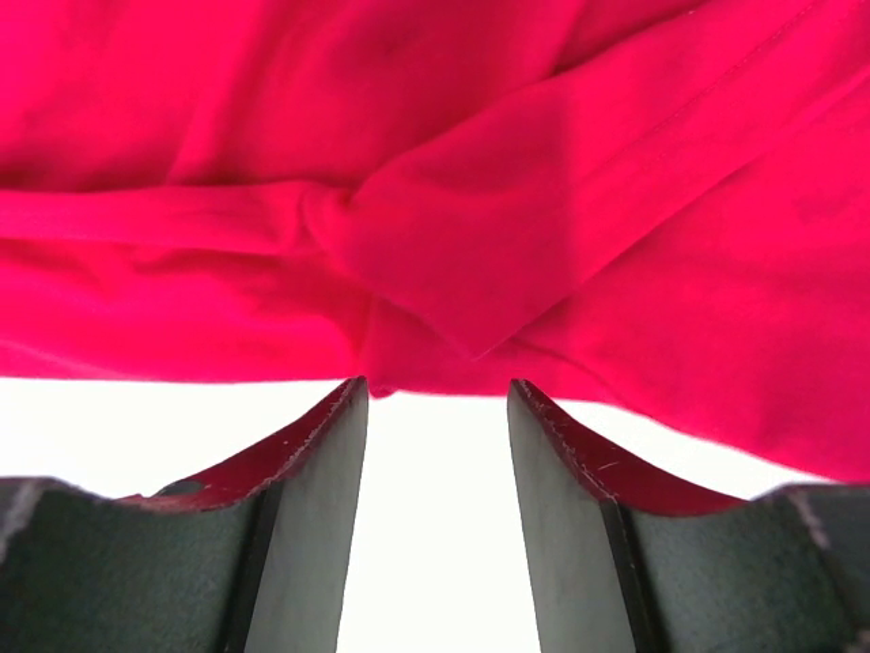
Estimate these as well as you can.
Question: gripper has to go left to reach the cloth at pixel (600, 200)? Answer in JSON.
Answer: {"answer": false}

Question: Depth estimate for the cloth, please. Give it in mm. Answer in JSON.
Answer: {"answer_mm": 148}

